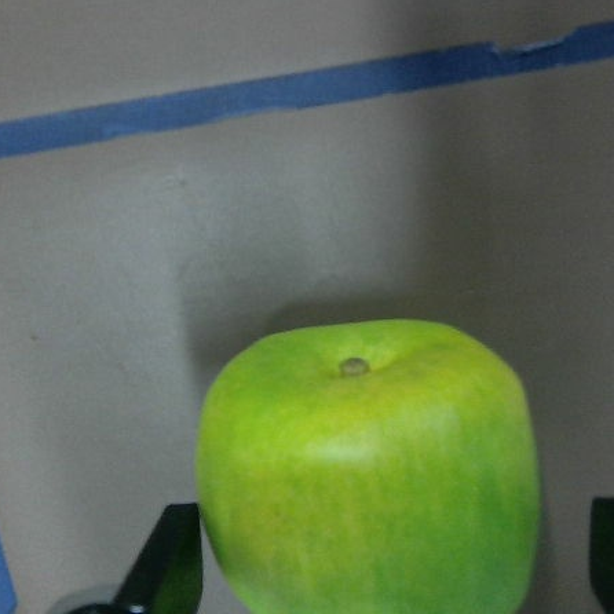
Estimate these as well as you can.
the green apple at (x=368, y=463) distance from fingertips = 0.035m
